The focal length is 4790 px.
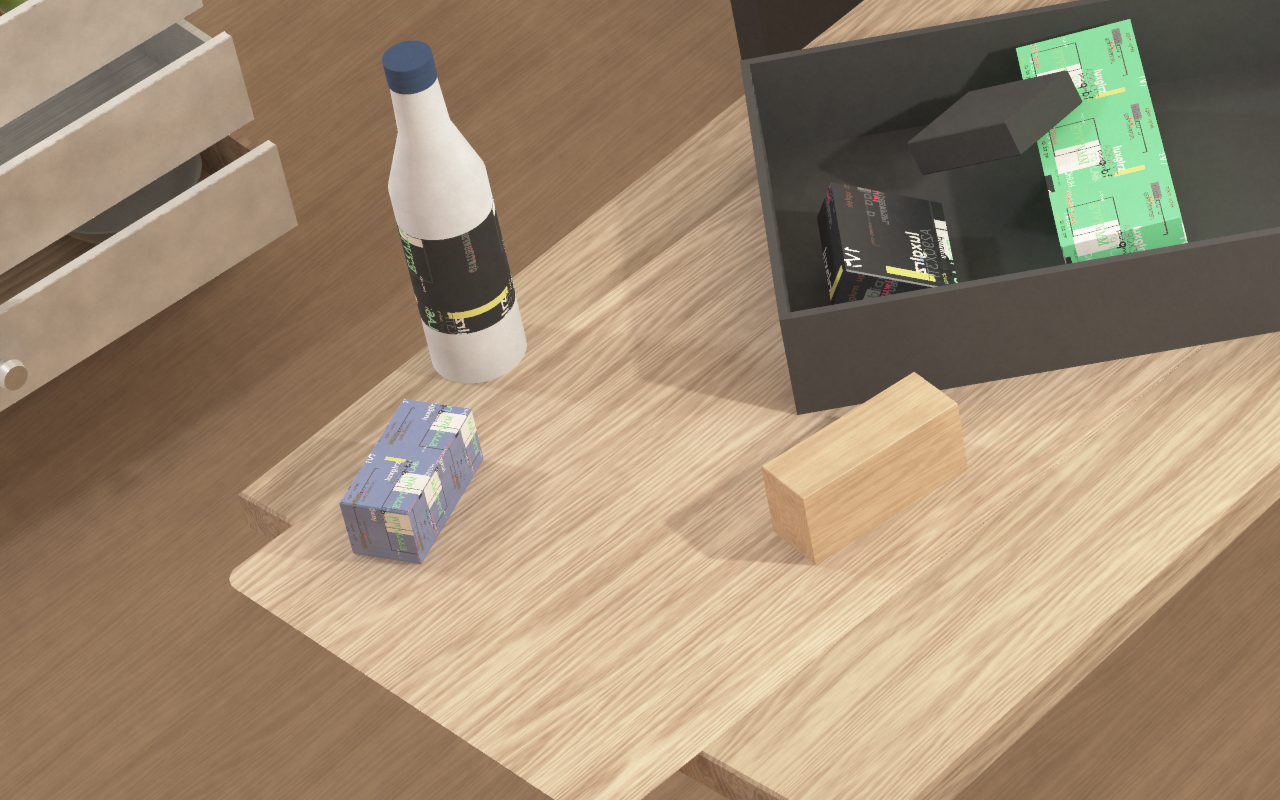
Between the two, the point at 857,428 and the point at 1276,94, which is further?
the point at 1276,94

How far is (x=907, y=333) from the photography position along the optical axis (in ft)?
9.308

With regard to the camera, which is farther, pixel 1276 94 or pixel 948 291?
pixel 1276 94

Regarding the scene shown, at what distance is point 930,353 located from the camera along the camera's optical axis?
9.346ft

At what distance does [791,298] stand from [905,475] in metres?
0.210

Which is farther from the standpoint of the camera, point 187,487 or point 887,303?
point 187,487

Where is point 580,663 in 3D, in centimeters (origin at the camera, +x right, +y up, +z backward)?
(-3.4, -15.1, -274.1)

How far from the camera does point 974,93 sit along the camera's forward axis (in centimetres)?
298.0

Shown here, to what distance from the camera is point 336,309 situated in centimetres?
442.2

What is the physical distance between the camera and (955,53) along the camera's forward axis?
9.919ft

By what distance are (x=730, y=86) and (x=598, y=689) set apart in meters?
1.917

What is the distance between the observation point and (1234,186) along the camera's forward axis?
296.1cm

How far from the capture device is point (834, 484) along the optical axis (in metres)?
2.746

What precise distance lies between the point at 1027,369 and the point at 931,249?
0.105 meters

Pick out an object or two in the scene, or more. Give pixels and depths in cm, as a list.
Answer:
- bottle (449, 229): 286.5 cm

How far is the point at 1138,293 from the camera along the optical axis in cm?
283.0

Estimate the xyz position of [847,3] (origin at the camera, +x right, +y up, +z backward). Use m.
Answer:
(0.196, 0.375, -4.532)

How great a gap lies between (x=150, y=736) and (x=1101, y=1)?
1.352 metres
